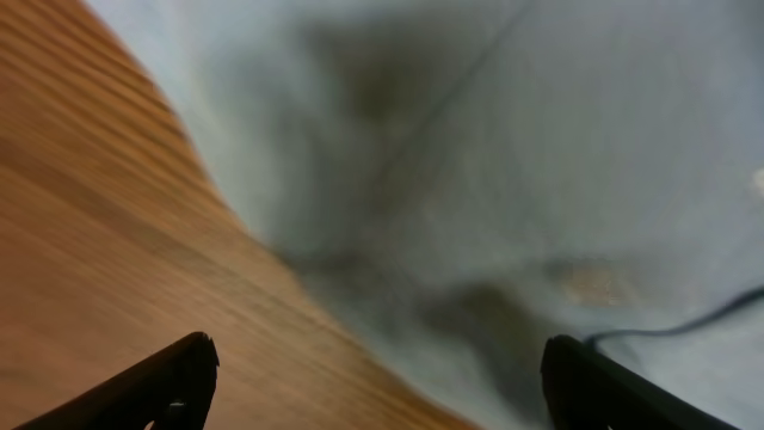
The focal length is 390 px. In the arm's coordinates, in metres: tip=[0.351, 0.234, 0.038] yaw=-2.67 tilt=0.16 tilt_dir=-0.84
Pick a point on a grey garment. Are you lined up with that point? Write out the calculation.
Grey garment: at (486, 155)
Spot straight below the gripper: (383, 280)
Gap right in the image ≈ 0.032 m
Gap up in the image ≈ 0.044 m
Image right, in the arm's axes = (cos(yaw), sin(yaw)) = (cos(-2.67), sin(-2.67)) = (-0.891, -0.454)
Image up, in the arm's axes = (-sin(yaw), cos(yaw)) = (0.454, -0.891)
Move = gap right × image right + gap up × image up = 0.032 × (-0.891, -0.454) + 0.044 × (0.454, -0.891) = (-0.009, -0.054) m
New position = tip + move = (0.351, 0.234) + (-0.009, -0.054) = (0.342, 0.180) m
Length of the move = √((-0.009)² + (-0.054)²) = 0.055 m
Lined up (within 0.02 m)? 0.055 ≥ 0.02, so no
